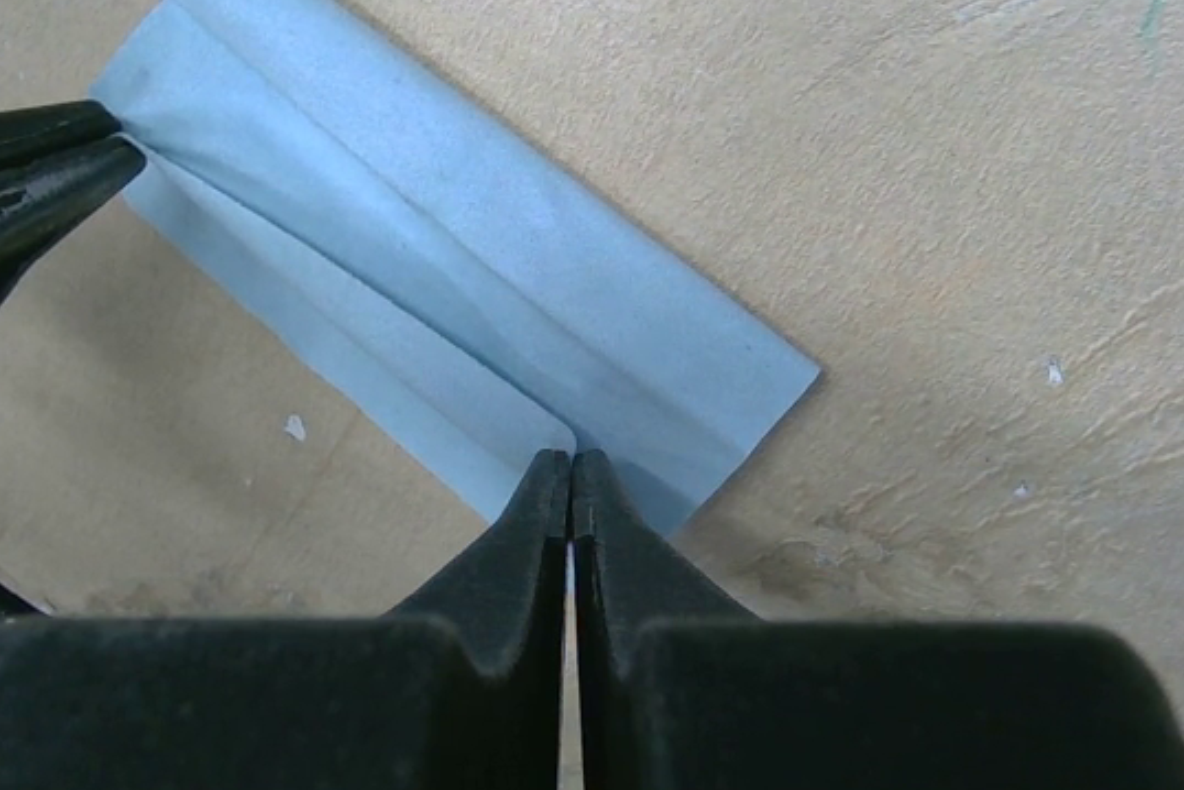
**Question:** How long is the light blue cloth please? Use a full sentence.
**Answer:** Judging from the image, the light blue cloth is about 14 cm long.

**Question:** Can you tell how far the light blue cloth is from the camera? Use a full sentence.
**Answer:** The range from the camera to the light blue cloth is 16 cm.

